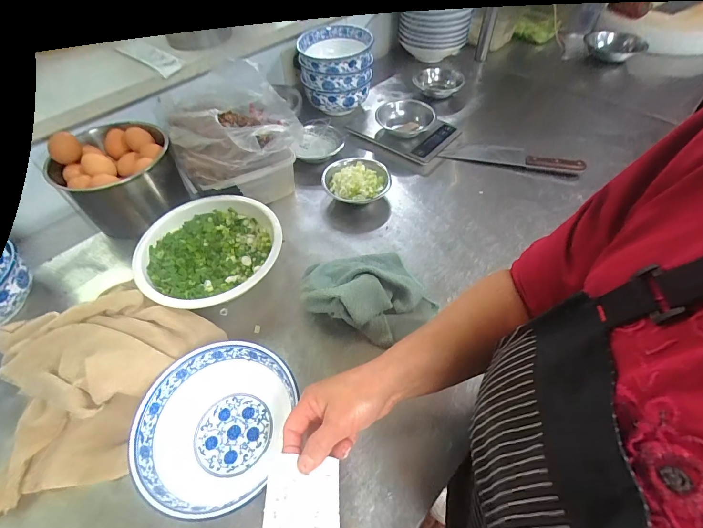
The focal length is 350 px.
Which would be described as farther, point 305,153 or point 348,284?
point 305,153

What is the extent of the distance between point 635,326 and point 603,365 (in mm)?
27

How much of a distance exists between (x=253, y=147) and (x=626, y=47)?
1.171 meters

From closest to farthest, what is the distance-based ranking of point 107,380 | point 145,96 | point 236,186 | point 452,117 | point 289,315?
point 107,380, point 289,315, point 236,186, point 145,96, point 452,117

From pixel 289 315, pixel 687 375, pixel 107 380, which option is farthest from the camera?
pixel 289 315

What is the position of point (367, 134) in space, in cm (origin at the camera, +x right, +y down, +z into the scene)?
(3.6, -30.1, 81.4)

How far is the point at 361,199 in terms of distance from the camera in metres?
0.642

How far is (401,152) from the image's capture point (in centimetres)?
77.0

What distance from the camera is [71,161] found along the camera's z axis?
0.598 m

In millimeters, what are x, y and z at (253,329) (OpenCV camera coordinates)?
(-145, 97, 519)

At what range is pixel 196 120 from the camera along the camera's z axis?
0.605 metres

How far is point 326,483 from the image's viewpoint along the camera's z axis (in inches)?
11.71

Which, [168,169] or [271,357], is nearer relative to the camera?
[271,357]

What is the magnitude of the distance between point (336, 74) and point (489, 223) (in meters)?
0.503

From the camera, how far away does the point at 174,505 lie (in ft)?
1.078

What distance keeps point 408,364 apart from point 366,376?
4.1 centimetres

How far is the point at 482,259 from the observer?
1.910 feet

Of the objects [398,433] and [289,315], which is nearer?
[398,433]

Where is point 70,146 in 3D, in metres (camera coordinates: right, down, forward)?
(-0.473, -0.197, 0.589)

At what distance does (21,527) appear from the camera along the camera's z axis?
1.240ft

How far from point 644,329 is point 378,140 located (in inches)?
27.13

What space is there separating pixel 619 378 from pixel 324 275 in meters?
0.377

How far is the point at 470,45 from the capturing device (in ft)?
3.797
